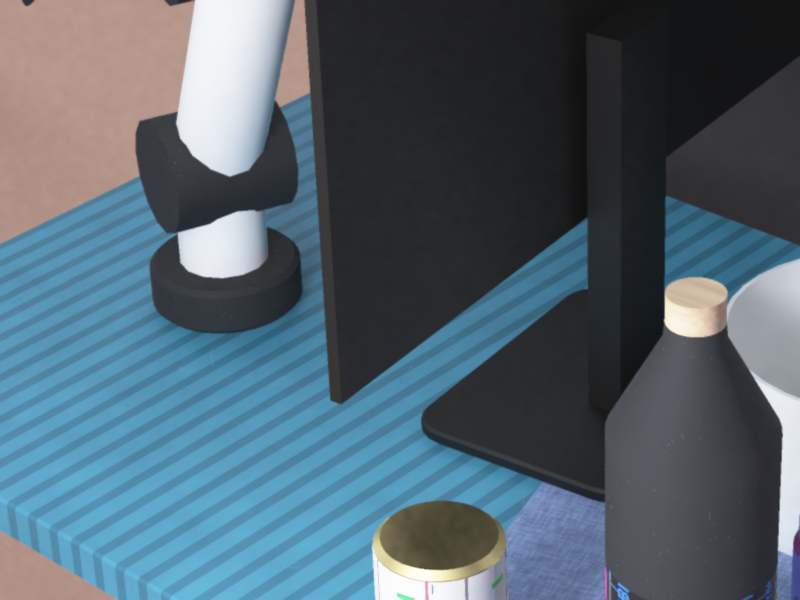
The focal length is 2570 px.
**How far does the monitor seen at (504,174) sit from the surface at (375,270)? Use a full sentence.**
A straight line from the surface at (375,270) to the monitor seen at (504,174) would be 0.4 ft long.

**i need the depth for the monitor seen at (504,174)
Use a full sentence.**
By my estimate, the monitor seen at (504,174) is 5.1 ft from the camera.

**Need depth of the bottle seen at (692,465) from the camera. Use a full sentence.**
The distance from the camera to the bottle seen at (692,465) is 4.1 ft.

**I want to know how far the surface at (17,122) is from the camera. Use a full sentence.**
The picture puts the surface at (17,122) at a depth of 13.6 ft.

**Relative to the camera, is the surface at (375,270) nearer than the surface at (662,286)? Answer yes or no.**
Yes

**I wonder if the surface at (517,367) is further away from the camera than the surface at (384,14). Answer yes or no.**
Yes

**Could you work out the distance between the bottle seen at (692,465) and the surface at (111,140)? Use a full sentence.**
The straight-line distance between the bottle seen at (692,465) and the surface at (111,140) is 9.5 ft.

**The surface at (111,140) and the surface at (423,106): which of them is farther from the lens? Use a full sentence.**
Of the surface at (111,140) and the surface at (423,106), the one farther from the camera is the surface at (111,140).

